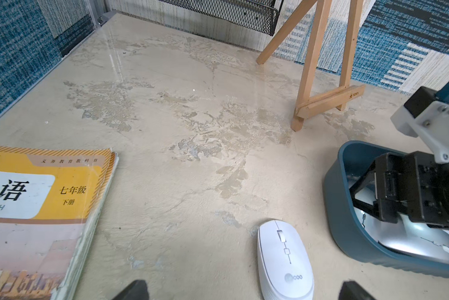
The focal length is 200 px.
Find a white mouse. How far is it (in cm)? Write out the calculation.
Location: (285, 268)
Edge pixels: (258, 271), (311, 265)
Apparent size = √((311 - 258)² + (271 - 265)²) = 53 px
Actual size ≈ 5.9 cm
Depth = focal length · actual size / apparent size = 200 · 5.9 / 53 = 22.3 cm
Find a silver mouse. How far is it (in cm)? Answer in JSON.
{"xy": [416, 241], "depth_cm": 27.0}
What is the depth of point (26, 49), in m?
0.34
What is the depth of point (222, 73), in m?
0.43
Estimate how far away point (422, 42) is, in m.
0.51
